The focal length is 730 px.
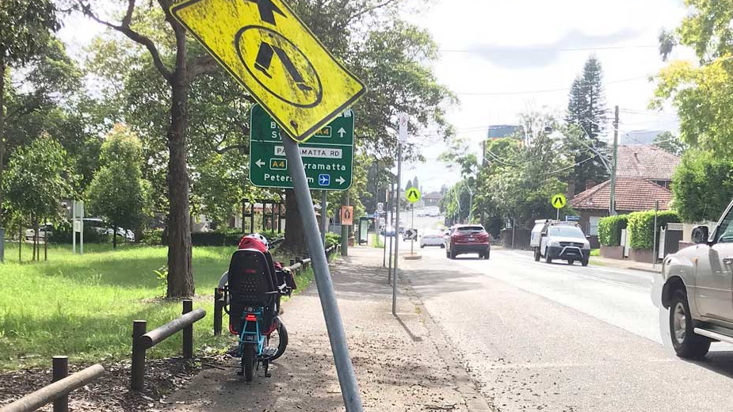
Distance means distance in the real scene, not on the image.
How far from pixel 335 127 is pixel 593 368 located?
5.22m

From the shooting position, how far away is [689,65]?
27.2m

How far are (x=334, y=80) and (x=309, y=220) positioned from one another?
61 centimetres

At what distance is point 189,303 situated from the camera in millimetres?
7411

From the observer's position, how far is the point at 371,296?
16.7 m

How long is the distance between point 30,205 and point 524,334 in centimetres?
1965

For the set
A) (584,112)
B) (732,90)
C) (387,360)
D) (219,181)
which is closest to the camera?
(387,360)

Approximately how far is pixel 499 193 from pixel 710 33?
35.2 metres

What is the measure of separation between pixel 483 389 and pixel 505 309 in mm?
6767

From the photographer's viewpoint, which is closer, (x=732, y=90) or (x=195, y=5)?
(x=195, y=5)

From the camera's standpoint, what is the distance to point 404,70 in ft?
81.3

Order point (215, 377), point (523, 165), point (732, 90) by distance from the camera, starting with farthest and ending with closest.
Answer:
point (523, 165), point (732, 90), point (215, 377)

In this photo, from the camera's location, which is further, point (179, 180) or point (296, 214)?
point (296, 214)

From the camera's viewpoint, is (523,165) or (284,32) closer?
(284,32)

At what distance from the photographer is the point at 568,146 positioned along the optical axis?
5764 centimetres

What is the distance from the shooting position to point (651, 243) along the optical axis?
34.3m

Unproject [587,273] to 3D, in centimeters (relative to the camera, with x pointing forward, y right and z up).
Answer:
(2391, 728, -223)

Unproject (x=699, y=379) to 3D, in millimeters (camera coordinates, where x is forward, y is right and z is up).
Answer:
(7448, 3435, -1795)

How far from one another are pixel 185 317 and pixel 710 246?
5622 millimetres

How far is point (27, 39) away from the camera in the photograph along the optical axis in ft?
31.4

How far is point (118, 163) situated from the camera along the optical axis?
3800 cm

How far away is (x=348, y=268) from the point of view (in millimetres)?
27397

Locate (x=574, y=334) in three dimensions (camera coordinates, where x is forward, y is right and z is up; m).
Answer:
(10.61, 3.04, -1.88)
